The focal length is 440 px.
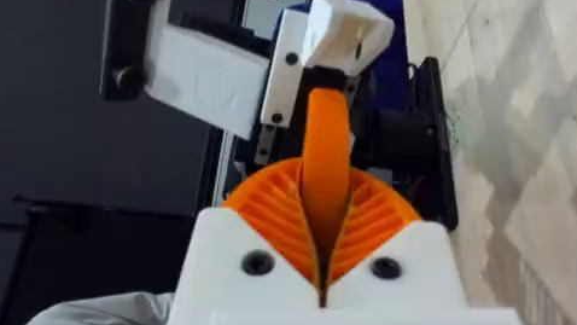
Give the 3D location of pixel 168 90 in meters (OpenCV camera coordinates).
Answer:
(-0.086, -0.052, 0.319)

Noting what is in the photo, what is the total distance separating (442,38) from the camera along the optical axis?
0.470 metres

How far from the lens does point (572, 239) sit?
0.854 ft

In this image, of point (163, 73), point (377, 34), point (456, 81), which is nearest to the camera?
point (377, 34)

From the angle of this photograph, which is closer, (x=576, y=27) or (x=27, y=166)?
(x=576, y=27)

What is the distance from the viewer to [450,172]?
1.344ft

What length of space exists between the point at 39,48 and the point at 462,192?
2006 millimetres

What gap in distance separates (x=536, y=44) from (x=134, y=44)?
0.293 meters

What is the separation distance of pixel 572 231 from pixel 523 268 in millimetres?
51

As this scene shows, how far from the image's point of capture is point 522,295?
0.298 meters

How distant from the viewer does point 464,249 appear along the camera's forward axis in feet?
1.232

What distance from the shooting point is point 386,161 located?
16.92 inches

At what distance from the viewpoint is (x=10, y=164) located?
1734mm

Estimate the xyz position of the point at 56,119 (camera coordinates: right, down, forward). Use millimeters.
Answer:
(-932, -177, 1816)

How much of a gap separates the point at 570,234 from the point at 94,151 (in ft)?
5.907

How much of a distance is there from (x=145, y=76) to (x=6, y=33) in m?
1.983

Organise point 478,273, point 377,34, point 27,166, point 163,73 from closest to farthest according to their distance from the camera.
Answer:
point 377,34 → point 163,73 → point 478,273 → point 27,166

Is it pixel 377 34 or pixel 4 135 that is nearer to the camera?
pixel 377 34

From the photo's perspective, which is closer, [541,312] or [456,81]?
[541,312]

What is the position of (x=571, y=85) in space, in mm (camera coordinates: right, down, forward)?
(184, -50, 276)

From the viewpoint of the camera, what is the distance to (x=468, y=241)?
1.210 feet

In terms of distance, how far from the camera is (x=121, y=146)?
1819 millimetres

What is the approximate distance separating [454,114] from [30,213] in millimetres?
1579
